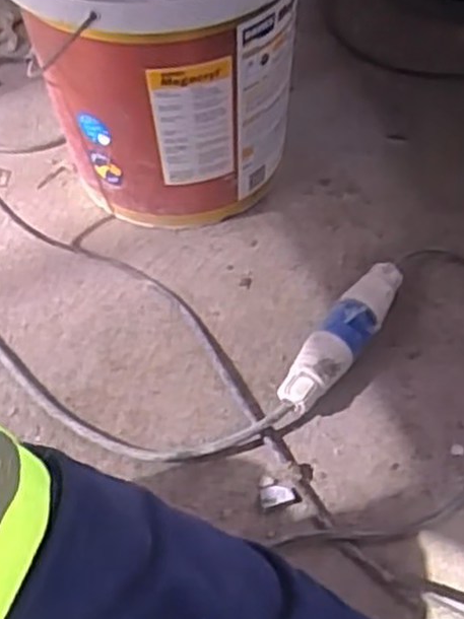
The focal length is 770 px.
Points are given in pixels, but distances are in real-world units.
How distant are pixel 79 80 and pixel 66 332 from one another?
0.251 meters

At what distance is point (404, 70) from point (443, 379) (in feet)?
1.643

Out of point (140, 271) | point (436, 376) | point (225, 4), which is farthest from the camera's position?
point (140, 271)

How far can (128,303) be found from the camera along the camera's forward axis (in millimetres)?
834

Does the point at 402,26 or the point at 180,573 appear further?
the point at 402,26

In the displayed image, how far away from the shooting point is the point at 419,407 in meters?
0.734

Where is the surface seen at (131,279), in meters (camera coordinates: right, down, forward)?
(-0.109, -0.032, 0.854)

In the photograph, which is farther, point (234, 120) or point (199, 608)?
point (234, 120)

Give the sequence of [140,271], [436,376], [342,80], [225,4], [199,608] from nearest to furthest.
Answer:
[199,608] < [225,4] < [436,376] < [140,271] < [342,80]

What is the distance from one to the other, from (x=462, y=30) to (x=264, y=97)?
0.456 m

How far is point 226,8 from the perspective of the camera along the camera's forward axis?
674 millimetres

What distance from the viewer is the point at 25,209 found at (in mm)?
919

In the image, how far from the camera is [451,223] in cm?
86.9

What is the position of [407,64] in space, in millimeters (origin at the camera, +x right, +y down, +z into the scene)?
(242, -337, 1064)

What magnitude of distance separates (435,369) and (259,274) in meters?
0.218

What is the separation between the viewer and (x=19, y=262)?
0.872 meters

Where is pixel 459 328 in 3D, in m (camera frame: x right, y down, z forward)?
(0.235, 0.020, 0.787)

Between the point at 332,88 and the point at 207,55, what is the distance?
36.9 cm

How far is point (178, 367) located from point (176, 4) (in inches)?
13.24

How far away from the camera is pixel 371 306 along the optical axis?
0.759 meters

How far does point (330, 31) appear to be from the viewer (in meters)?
1.103

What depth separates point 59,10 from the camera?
668mm

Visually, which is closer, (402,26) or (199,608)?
(199,608)
